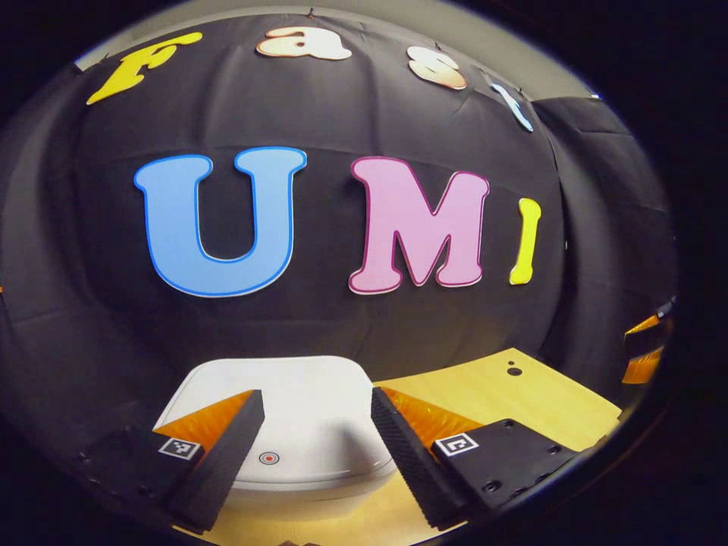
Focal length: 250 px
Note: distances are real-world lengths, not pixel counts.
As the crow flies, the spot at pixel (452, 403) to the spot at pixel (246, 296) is 59 cm.
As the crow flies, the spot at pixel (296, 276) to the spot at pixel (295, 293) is 4 cm.
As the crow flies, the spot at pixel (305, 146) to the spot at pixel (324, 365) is 41 cm.
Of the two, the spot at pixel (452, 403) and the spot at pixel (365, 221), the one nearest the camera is the spot at pixel (365, 221).
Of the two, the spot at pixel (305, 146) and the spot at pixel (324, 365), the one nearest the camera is the spot at pixel (324, 365).
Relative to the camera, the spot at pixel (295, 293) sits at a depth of 46 cm.
